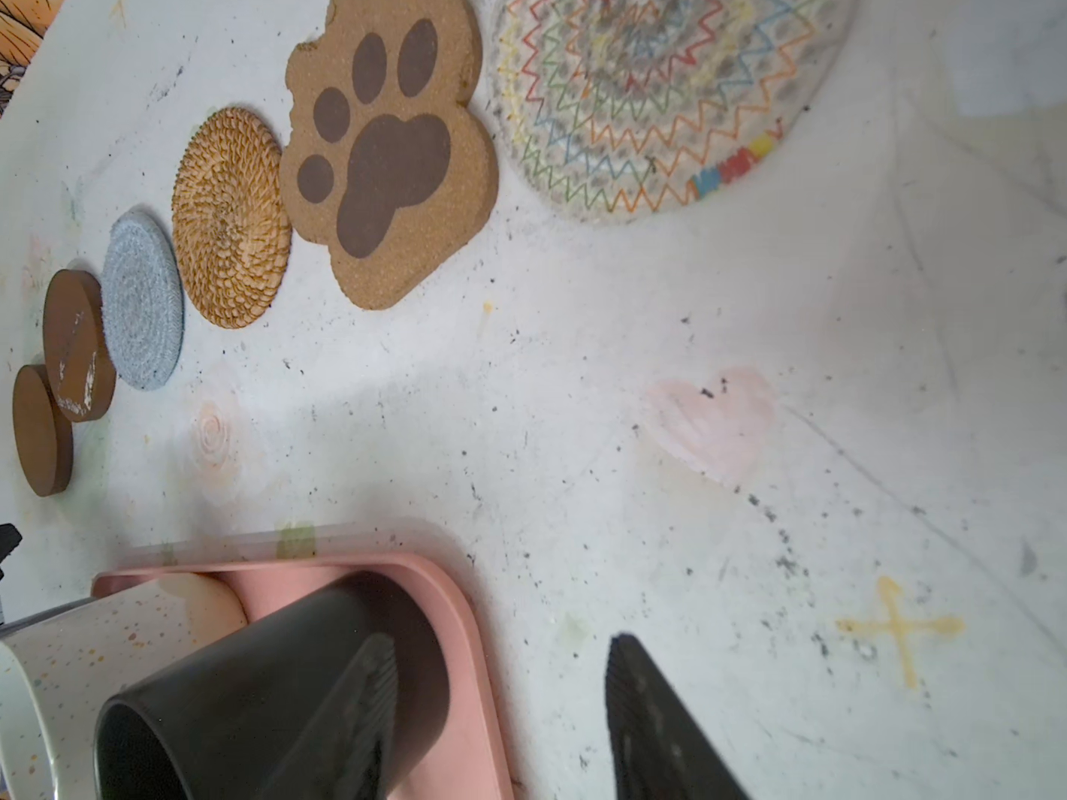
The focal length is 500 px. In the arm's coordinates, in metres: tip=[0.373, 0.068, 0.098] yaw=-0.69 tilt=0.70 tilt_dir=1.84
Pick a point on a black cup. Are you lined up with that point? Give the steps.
Black cup: at (266, 707)
Spot straight below the gripper: (641, 519)
Offset right in the image: about -0.095 m
Offset up in the image: about -0.054 m
Image right, in the arm's axes = (cos(yaw), sin(yaw)) = (cos(-0.69), sin(-0.69)) = (0.771, -0.637)
Image up, in the arm's axes = (-sin(yaw), cos(yaw)) = (0.637, 0.771)
Move = offset right * image right + offset up * image up = -0.095 * (0.771, -0.637) + (-0.054) * (0.637, 0.771) = (-0.108, 0.019) m
Goal = tip + move = (0.373, 0.068) + (-0.108, 0.019) = (0.265, 0.087) m
Distance to move = sqrt((-0.108)^2 + 0.019^2) = 0.110 m
Lined up (within 0.02 m)? 0.110 >= 0.02, so no
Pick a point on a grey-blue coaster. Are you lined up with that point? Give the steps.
Grey-blue coaster: at (140, 282)
Spot straight below the gripper: (641, 519)
Offset right in the image: about -0.322 m
Offset up in the image: about 0.087 m
Image right, in the arm's axes = (cos(yaw), sin(yaw)) = (cos(-0.69), sin(-0.69)) = (0.771, -0.637)
Image up, in the arm's axes = (-sin(yaw), cos(yaw)) = (0.637, 0.771)
Move = offset right * image right + offset up * image up = -0.322 * (0.771, -0.637) + 0.087 * (0.637, 0.771) = (-0.193, 0.272) m
Goal = tip + move = (0.373, 0.068) + (-0.193, 0.272) = (0.180, 0.340) m
Distance to move = sqrt((-0.193)^2 + 0.272^2) = 0.334 m
Lined up (within 0.02 m)? 0.334 >= 0.02, so no
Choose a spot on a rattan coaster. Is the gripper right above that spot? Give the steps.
Rattan coaster: at (231, 222)
Spot straight below the gripper: (641, 519)
Offset right in the image: about -0.220 m
Offset up in the image: about 0.111 m
Image right, in the arm's axes = (cos(yaw), sin(yaw)) = (cos(-0.69), sin(-0.69)) = (0.771, -0.637)
Image up, in the arm's axes = (-sin(yaw), cos(yaw)) = (0.637, 0.771)
Move = offset right * image right + offset up * image up = -0.220 * (0.771, -0.637) + 0.111 * (0.637, 0.771) = (-0.099, 0.226) m
Goal = tip + move = (0.373, 0.068) + (-0.099, 0.226) = (0.274, 0.294) m
Distance to move = sqrt((-0.099)^2 + 0.226^2) = 0.247 m
Lined up (within 0.02 m)? 0.247 >= 0.02, so no
